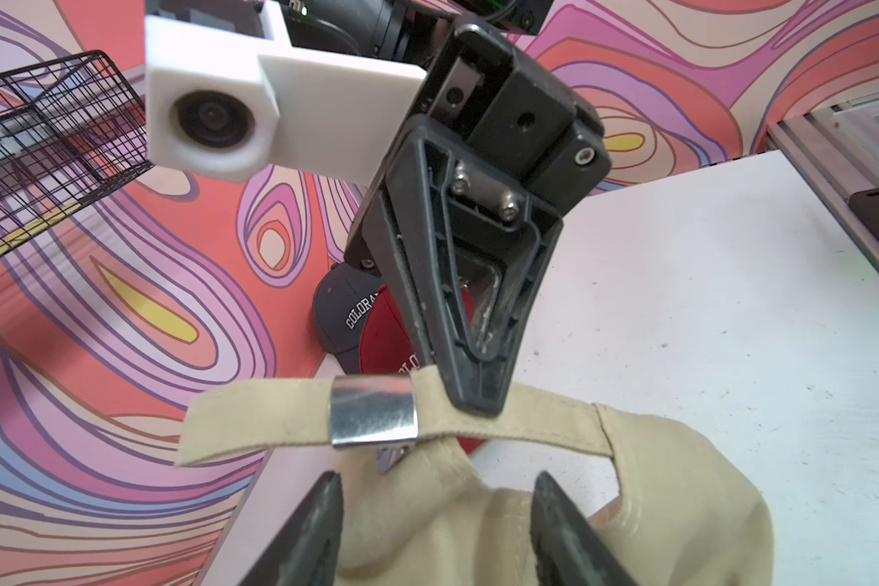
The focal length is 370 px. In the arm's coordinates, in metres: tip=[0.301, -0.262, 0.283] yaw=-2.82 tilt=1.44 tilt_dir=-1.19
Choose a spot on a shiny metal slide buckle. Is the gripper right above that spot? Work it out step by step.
Shiny metal slide buckle: pixel (373, 417)
Spot straight below the gripper: (432, 492)
Error right in the picture ≈ -0.005 m
Error up in the picture ≈ 0.007 m
Picture right, in the arm's axes = (cos(yaw), sin(yaw)) = (cos(-2.82), sin(-2.82)) = (-0.949, -0.316)
Picture up, in the arm's axes = (-sin(yaw), cos(yaw)) = (0.316, -0.949)
Move = error right · picture right + error up · picture up = -0.005 · (-0.949, -0.316) + 0.007 · (0.316, -0.949) = (0.007, -0.005) m
Target = tip + move = (0.301, -0.262) + (0.007, -0.005) = (0.308, -0.267) m
Length of the move = √(0.007² + (-0.005)²) = 0.009 m
Lined up (within 0.02 m)? 0.009 < 0.02, so yes
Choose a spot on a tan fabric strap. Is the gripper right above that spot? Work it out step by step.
Tan fabric strap: pixel (256, 417)
Spot straight below the gripper: (432, 492)
Error right in the picture ≈ -0.030 m
Error up in the picture ≈ 0.006 m
Picture right, in the arm's axes = (cos(yaw), sin(yaw)) = (cos(-2.82), sin(-2.82)) = (-0.949, -0.316)
Picture up, in the arm's axes = (-sin(yaw), cos(yaw)) = (0.316, -0.949)
Move = error right · picture right + error up · picture up = -0.030 · (-0.949, -0.316) + 0.006 · (0.316, -0.949) = (0.030, 0.004) m
Target = tip + move = (0.301, -0.262) + (0.030, 0.004) = (0.331, -0.258) m
Length of the move = √(0.030² + 0.004²) = 0.030 m
Lined up (within 0.02 m)? 0.030 ≥ 0.02, so no
